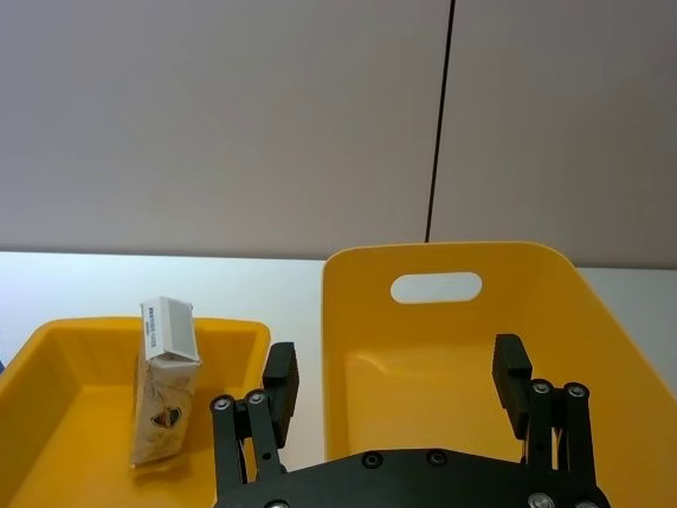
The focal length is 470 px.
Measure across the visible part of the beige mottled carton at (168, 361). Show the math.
True span: about 11.8 cm
Edge pixels: (162, 458), (173, 300)
Apparent span = sqrt((173 - 162)^2 + (458 - 300)^2) = 158 px
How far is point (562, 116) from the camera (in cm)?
47.1
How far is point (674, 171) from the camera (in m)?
0.511
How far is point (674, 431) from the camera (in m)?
0.274
